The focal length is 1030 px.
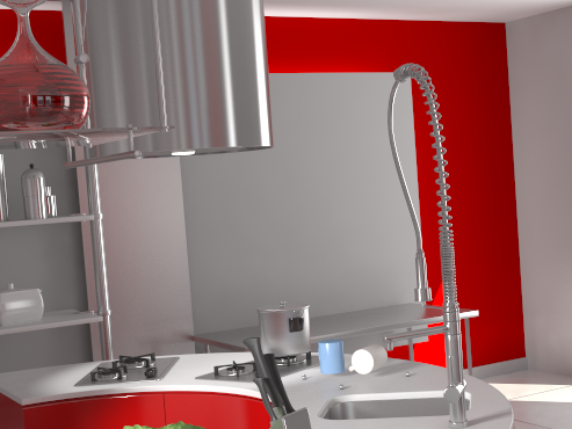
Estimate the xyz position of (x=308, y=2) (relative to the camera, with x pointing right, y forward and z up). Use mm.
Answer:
(136, 6256, 1277)

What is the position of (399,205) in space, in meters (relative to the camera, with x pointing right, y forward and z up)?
(0.75, 6.76, 0.06)

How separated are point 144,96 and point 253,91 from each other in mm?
372

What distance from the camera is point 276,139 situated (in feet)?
20.8

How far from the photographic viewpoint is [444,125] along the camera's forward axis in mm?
7307

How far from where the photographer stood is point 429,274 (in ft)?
23.7

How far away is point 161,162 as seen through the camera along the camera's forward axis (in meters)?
5.92

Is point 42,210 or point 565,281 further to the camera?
point 565,281

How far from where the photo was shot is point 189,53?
3.36 m

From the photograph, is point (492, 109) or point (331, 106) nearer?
point (331, 106)

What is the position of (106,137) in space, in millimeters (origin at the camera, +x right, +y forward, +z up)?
(-331, 1938, 142)

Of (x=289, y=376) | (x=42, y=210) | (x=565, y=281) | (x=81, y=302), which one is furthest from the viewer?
(x=565, y=281)

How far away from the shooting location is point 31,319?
5.22m

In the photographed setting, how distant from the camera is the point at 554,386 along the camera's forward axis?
22.8ft

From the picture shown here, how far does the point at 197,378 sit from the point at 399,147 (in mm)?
3581

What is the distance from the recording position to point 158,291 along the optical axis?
5901 mm

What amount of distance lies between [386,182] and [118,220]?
6.06ft

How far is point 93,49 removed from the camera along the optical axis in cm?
347

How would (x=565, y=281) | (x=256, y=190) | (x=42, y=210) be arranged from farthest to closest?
(x=565, y=281), (x=256, y=190), (x=42, y=210)

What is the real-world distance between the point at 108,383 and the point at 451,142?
4340 mm

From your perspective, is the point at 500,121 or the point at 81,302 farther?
the point at 500,121

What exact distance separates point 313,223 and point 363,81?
98cm

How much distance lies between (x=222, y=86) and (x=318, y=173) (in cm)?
310
